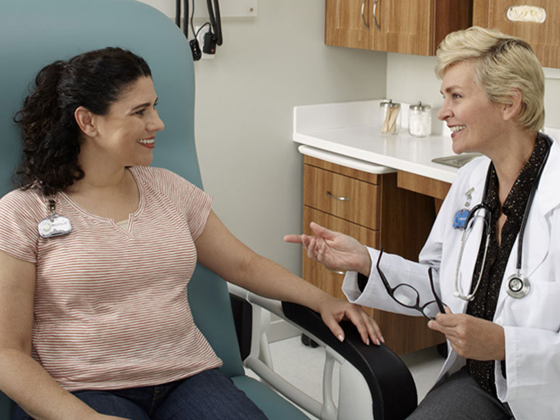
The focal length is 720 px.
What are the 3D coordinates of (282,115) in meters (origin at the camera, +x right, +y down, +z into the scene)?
(0.01, -0.38, 2.91)

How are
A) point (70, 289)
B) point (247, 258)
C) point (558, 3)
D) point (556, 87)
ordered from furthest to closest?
point (556, 87) > point (558, 3) > point (247, 258) > point (70, 289)

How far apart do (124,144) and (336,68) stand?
173 centimetres

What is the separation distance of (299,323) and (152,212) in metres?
0.38

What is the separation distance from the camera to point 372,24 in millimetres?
2739

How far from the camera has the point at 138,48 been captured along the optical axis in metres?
1.57

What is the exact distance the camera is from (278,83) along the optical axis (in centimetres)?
287

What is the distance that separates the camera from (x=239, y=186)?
287 cm

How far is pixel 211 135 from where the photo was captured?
109 inches

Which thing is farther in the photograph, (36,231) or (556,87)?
(556,87)

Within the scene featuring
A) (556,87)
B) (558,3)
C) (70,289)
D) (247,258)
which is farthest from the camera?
(556,87)

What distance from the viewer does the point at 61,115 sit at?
1418 millimetres

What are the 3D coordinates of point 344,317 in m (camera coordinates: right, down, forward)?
(0.13, 0.22, 1.45)

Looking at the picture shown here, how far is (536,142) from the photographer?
1.54 m

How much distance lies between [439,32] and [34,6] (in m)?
1.50

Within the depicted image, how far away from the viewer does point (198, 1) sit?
256 cm

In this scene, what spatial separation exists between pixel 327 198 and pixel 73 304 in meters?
1.57

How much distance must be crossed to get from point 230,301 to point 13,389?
1.86 feet

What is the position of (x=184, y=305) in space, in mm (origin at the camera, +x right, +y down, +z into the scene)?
(-198, 198, 1494)

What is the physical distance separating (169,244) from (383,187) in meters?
1.25

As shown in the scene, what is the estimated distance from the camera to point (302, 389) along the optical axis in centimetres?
261
